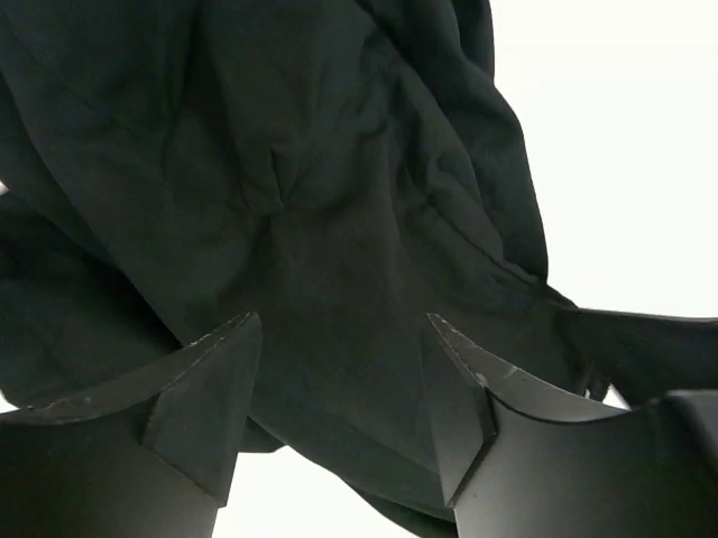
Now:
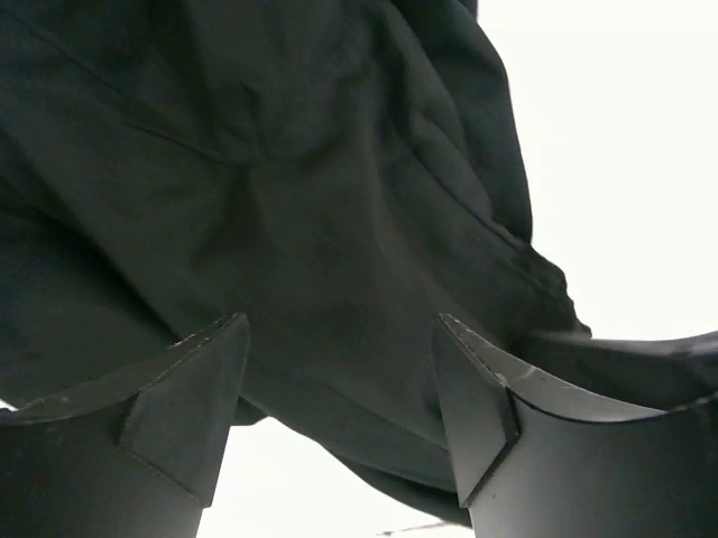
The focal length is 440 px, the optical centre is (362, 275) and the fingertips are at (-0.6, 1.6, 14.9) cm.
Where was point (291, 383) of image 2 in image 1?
[306, 416]
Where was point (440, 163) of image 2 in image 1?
[454, 209]
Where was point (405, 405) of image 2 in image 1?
[415, 438]
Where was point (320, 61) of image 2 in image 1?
[340, 118]
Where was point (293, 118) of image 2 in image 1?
[314, 171]
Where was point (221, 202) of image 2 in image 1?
[246, 250]
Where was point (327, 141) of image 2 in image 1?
[346, 192]
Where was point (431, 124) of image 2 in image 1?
[445, 174]
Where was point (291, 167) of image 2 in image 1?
[311, 217]
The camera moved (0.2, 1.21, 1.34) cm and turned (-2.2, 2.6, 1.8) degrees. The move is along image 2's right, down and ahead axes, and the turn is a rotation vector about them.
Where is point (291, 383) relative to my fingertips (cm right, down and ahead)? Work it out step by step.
Match in image 1: (306, 416)
Lens distortion: small
Without the rotation = (306, 416) rotated by (2.2, -2.6, -1.8) degrees = (291, 400)
Disparity in y = 400 - 383 = 17 px
Pixels from centre = 400 - 275 = 125 px
Depth = (focal length * move down - pixels from centre * move ahead) / disparity = (440 * 1.21 - 125 * 1.34) / 17 = (532.4 - 167.5) / 17 = 364.9 / 17 = 21.5 cm
Right of the camera = (x - centre x) * depth / focal length = (291 - 362) * 21.5 / 440 = -3.5 cm
Down from the camera = (y - centre y) * depth / focal length = (383 - 275) * 21.5 / 440 = 5.3 cm
From the fingertips = (right, down, depth) - fingertips = (-3.5, 5.3, 21.5) - (-0.6, 1.6, 14.9) = (-2.9, 3.7, 6.6) cm
Between the fingers? no
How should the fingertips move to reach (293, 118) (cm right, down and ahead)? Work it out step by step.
Match in image 1: (314, 171)
Lens distortion: small
Without the rotation = (314, 171) rotated by (2.2, -2.6, -1.8) degrees = (290, 154)
Disparity in y = 154 - 118 = 36 px
Pixels from centre = 154 - 275 = -121 px
Depth = (focal length * move down - pixels from centre * move ahead) / disparity = (440 * 1.21 - (-121) * 1.34) / 36 = (532.4 - (-162.14)) / 36 = 694.54 / 36 = 19.3 cm
Right of the camera = (x - centre x) * depth / focal length = (293 - 362) * 19.3 / 440 = -3.0 cm
Down from the camera = (y - centre y) * depth / focal length = (118 - 275) * 19.3 / 440 = -6.9 cm
From the fingertips = (right, down, depth) - fingertips = (-3.0, -6.9, 19.3) - (-0.6, 1.6, 14.9) = (-2.4, -8.5, 4.4) cm
Between the fingers? no
